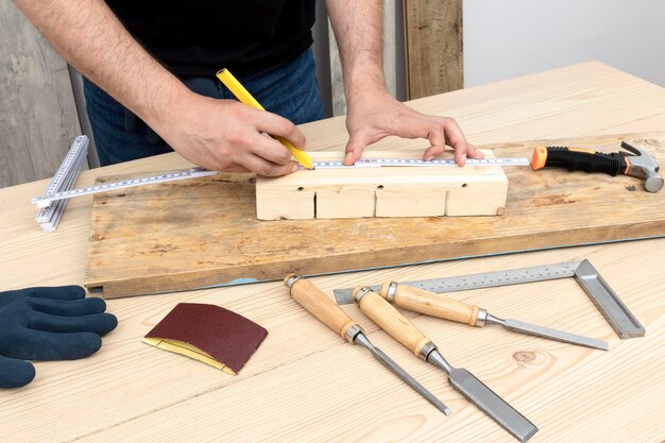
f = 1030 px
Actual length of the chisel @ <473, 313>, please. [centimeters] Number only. 24.1
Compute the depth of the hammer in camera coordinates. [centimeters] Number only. 126.6
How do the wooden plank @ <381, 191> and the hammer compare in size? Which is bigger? wooden plank
